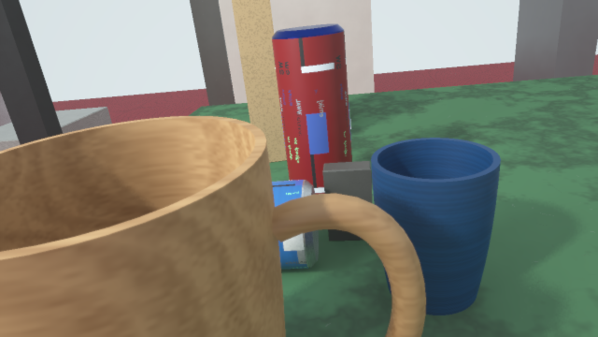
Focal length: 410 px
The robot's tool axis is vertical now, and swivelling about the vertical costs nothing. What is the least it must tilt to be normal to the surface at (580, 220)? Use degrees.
0°
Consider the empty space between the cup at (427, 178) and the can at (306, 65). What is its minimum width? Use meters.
0.084 m
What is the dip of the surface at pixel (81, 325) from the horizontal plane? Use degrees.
89°
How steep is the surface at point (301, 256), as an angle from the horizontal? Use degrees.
74°
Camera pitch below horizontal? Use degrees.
21°
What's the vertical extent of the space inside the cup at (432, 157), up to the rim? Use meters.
0.072 m
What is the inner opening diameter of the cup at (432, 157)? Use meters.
0.053 m
